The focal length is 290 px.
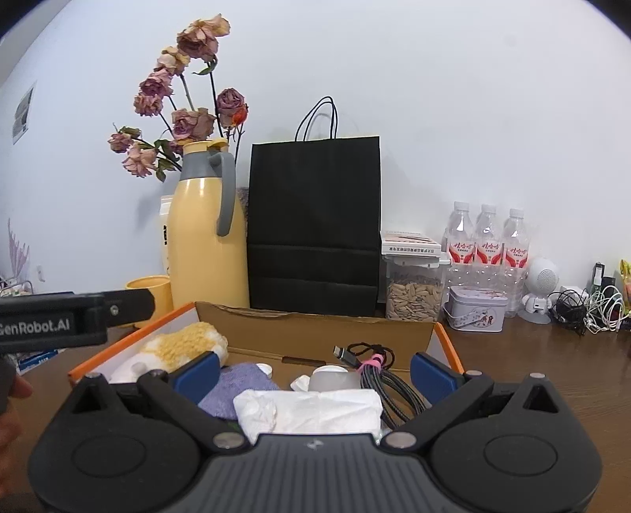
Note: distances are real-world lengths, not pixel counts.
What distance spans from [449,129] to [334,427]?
596 mm

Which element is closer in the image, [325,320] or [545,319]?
[325,320]

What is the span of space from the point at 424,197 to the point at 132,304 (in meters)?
0.564

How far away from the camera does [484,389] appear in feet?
0.241

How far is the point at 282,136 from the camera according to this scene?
597mm

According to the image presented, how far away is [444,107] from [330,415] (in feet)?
2.017

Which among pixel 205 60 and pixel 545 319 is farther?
pixel 545 319

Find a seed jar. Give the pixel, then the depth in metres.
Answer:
(414,292), 0.484 metres

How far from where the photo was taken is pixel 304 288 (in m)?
0.548

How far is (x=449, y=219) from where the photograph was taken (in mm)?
556

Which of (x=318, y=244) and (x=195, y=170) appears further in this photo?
(x=318, y=244)

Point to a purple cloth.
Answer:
(241, 385)

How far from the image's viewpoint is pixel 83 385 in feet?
0.215

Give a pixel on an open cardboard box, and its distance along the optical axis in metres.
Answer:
(316,328), 0.359 metres

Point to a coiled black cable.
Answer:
[379,371]

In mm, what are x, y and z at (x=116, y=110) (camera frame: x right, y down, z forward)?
(-673, -587, 682)

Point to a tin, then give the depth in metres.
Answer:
[477, 314], 0.456 metres

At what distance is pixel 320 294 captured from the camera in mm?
543

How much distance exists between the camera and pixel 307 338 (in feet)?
1.201

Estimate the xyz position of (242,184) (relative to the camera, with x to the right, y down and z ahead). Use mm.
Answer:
(-173, -234, 647)

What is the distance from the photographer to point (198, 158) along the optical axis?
412 mm

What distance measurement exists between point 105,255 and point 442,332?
1039mm

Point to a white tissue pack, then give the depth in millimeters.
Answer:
[312,410], 196 millimeters
